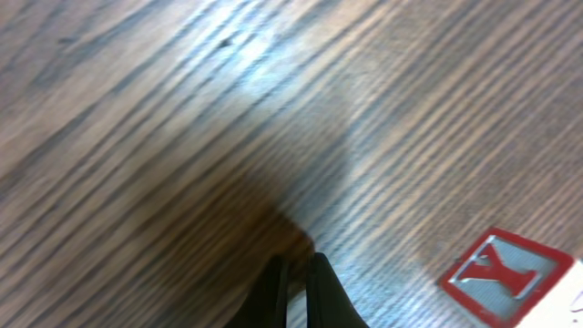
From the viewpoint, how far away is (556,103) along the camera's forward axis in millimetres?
104

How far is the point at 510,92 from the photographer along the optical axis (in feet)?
0.33

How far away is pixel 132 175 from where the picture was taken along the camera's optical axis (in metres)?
0.09

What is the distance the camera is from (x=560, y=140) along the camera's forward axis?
0.11 m

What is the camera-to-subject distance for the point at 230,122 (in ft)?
0.30

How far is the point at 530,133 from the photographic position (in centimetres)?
10.4

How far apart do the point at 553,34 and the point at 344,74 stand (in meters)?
0.08

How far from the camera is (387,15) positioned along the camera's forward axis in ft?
0.31

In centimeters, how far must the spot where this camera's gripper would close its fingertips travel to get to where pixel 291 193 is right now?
2.4

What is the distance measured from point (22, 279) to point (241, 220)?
2.65 inches

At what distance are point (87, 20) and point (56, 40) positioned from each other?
0.01 meters

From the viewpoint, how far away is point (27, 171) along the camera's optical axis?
3.36 inches

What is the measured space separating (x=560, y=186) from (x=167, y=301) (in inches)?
5.67

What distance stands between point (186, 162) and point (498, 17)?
0.11m

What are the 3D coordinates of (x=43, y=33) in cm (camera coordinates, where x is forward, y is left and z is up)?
(8.2, 7.0, 3.7)

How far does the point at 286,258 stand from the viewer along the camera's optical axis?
98mm

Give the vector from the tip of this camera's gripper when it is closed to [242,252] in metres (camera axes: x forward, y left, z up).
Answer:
(0.000, 0.015, 0.005)

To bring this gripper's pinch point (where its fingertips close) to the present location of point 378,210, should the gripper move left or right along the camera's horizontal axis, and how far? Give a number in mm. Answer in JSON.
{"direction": "right", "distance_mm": 30}

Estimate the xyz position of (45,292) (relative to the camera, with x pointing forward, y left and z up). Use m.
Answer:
(0.089, 0.075, -0.039)

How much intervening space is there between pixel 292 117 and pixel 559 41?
0.319 ft

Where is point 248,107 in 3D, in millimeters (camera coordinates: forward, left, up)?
(91, 14, 18)
